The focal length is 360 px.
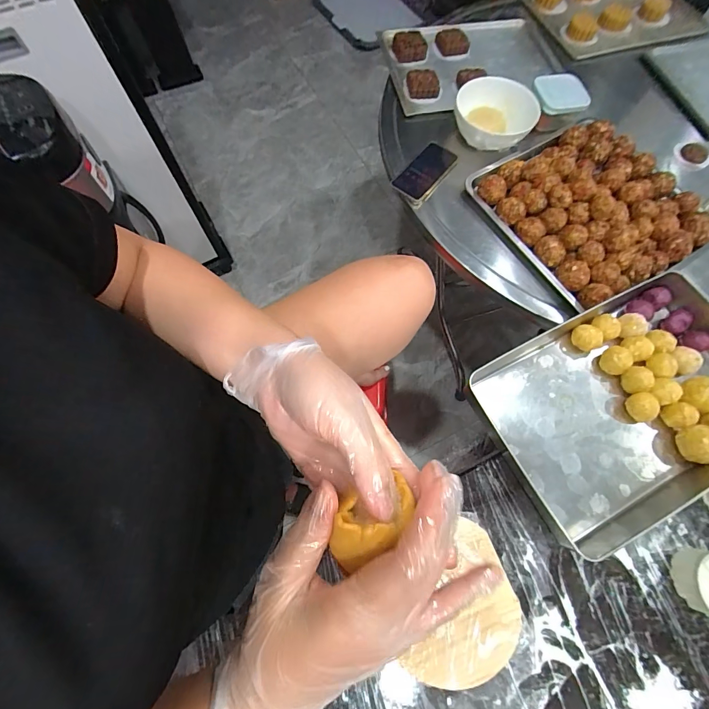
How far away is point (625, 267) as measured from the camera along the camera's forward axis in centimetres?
66.6

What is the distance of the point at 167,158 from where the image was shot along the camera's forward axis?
110.6cm

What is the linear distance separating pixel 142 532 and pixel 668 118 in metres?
1.54

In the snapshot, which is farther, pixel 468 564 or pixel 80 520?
pixel 468 564

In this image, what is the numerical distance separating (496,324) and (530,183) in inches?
28.00

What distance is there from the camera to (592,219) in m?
0.67

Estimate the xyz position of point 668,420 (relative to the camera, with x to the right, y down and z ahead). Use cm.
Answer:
(49.7, 10.4, 56.7)

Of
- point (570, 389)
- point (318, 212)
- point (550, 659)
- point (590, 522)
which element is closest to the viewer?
point (550, 659)

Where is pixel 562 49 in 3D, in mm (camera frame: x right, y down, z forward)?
(553, -808, 949)

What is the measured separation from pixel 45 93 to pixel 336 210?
1.23 meters

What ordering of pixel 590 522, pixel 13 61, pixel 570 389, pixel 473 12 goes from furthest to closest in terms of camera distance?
pixel 473 12 > pixel 13 61 > pixel 570 389 > pixel 590 522

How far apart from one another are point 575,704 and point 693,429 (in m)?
0.42

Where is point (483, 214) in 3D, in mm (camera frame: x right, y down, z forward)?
(267, -292, 743)

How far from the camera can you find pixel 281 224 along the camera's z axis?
170.9cm

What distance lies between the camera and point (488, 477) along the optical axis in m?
0.55

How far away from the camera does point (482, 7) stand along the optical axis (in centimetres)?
104.4

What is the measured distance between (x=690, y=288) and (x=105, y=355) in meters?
0.83

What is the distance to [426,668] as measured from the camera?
1.447 feet

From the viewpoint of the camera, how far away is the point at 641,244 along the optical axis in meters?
0.69

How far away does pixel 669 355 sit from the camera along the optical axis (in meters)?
0.59

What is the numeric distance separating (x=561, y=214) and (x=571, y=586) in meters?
0.62

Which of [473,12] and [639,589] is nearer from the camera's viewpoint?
[639,589]

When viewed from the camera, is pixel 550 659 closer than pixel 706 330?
Yes
